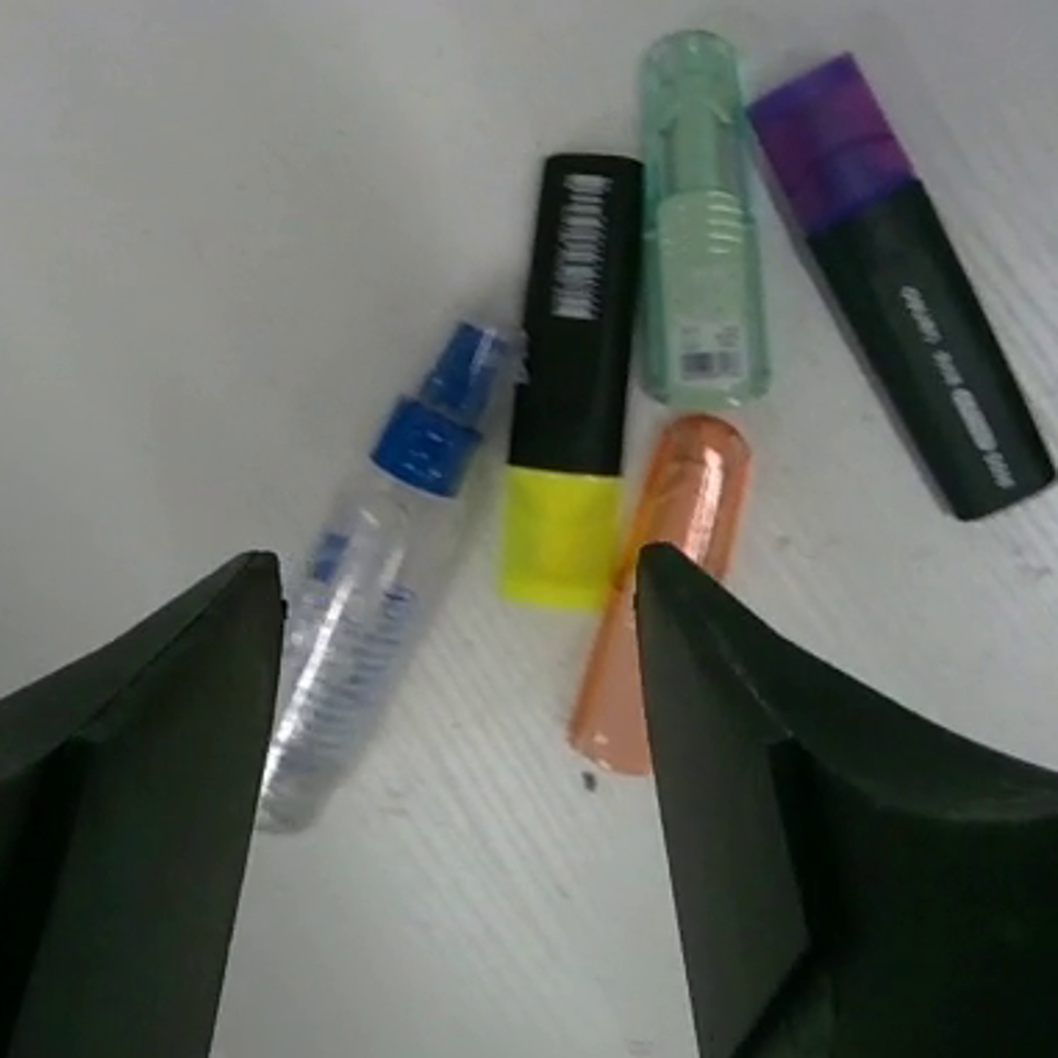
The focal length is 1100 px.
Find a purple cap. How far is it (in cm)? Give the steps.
Location: (820, 129)
Endpoints: (790, 81), (857, 209)
Size in the image = sqrt((857 - 790)^2 + (209 - 81)^2) = 144 px
Actual size ≈ 3.2 cm
Depth = focal length * actual size / size in the image = 1100 * 3.2 / 144 = 24.4 cm
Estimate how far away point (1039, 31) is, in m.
0.24
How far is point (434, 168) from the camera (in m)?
0.27
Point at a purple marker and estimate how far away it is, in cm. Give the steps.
Location: (853, 195)
Endpoints: (789, 85), (1018, 501)
Size in the image = sqrt((1018 - 789)^2 + (501 - 85)^2) = 475 px
Actual size ≈ 10.3 cm
Depth = focal length * actual size / size in the image = 1100 * 10.3 / 475 = 23.9 cm
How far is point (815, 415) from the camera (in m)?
0.26
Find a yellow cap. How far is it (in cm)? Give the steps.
Location: (562, 517)
Endpoints: (556, 607), (566, 474)
Size in the image = sqrt((566 - 556)^2 + (607 - 474)^2) = 133 px
Actual size ≈ 3.1 cm
Depth = focal length * actual size / size in the image = 1100 * 3.1 / 133 = 25.6 cm
